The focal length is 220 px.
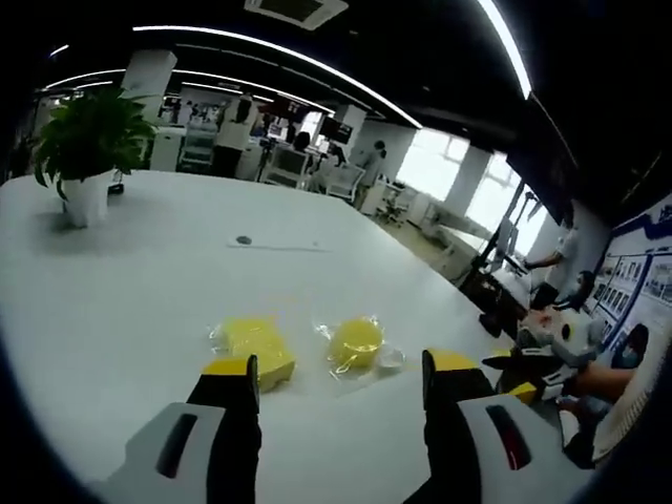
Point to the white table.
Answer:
(126, 295)

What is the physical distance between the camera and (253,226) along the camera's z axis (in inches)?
23.61

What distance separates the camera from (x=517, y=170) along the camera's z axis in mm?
584

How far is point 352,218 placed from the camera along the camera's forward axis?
1036mm

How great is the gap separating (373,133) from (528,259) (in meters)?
5.649

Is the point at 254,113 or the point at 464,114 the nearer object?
the point at 254,113

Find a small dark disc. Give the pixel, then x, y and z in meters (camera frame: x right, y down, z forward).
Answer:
(243, 239), at (-0.242, -0.030, 0.515)

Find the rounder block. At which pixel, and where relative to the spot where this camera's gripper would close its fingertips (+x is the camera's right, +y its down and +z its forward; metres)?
[358, 341], offset (0.031, 0.087, 0.196)

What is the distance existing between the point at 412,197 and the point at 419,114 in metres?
2.233

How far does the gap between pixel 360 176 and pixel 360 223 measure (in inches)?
95.48

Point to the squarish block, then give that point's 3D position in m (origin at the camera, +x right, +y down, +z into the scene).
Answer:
[252, 345], at (-0.108, 0.115, 0.240)

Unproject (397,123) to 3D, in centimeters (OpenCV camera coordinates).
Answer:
(163.4, -367.4, 542.6)

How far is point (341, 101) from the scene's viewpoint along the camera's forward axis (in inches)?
220.55

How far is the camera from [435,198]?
16.013ft

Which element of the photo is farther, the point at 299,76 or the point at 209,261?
the point at 299,76

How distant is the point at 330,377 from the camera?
0.934ft

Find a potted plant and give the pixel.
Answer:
(84, 158)

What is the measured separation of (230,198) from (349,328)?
63.8 cm

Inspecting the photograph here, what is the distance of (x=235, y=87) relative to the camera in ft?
14.698

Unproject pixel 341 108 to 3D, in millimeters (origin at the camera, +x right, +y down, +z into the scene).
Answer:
(47, -4326, 5697)

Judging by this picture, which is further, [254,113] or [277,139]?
[277,139]

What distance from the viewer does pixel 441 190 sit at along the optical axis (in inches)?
187.47
